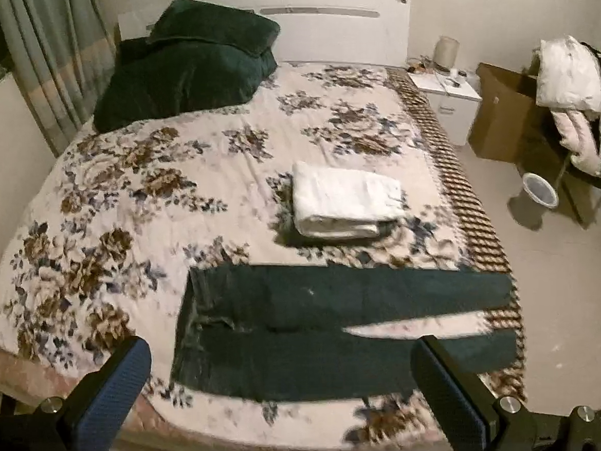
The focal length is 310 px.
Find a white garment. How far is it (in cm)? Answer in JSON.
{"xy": [335, 203], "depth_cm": 78.7}
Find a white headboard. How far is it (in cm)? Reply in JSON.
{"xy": [324, 24], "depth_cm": 149.9}
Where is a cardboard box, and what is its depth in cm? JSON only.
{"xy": [507, 108], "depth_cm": 140.2}
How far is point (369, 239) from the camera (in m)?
0.837
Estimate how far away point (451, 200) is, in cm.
90.0
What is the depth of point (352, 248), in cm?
82.4
